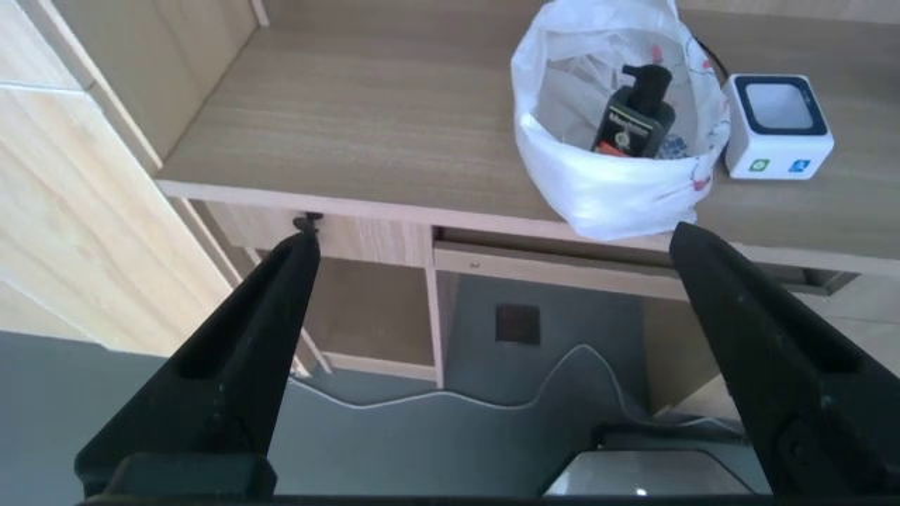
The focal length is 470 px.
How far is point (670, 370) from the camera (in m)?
0.994
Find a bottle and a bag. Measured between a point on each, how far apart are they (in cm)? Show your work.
Bottle: pixel (639, 117), depth ≈ 45.3 cm
Bag: pixel (623, 197), depth ≈ 42.0 cm
Offset across the image ≈ 8.8 cm
Depth offset = 45.3 − 42.0 = 3.3 cm
Total distance = √(offset across the image² + depth offset²) = √(8.8² + 3.3²) = 9.4 cm
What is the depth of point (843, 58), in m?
0.671
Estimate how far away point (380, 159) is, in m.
0.545
